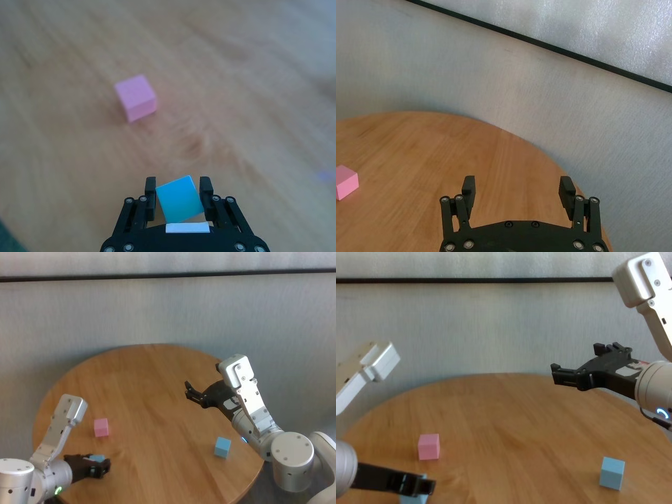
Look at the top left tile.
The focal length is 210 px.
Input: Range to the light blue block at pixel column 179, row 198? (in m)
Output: 0.16 m
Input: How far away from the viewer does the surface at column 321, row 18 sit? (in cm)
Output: 31 cm
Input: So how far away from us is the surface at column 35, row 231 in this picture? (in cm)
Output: 18 cm
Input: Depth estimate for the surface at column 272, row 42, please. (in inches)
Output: 11 in
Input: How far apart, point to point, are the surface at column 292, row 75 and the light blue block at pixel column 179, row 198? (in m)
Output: 0.21 m
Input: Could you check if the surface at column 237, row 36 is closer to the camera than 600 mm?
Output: yes
